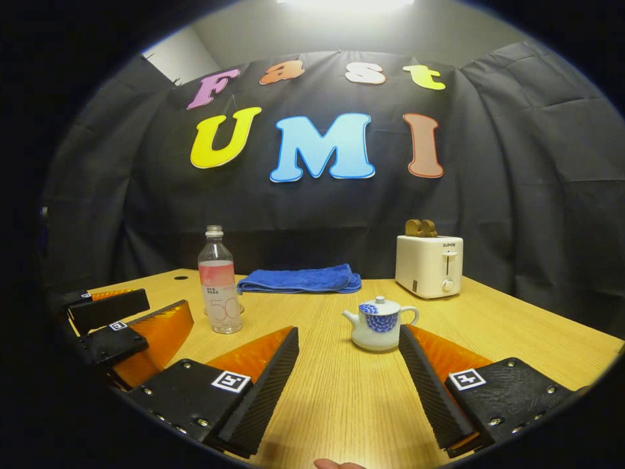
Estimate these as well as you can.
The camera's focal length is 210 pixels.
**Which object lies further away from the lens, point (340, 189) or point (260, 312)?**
Point (340, 189).

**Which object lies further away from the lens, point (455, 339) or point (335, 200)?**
Point (335, 200).

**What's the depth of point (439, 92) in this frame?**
24.0 inches.

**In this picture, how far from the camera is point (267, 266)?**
28.7 inches.

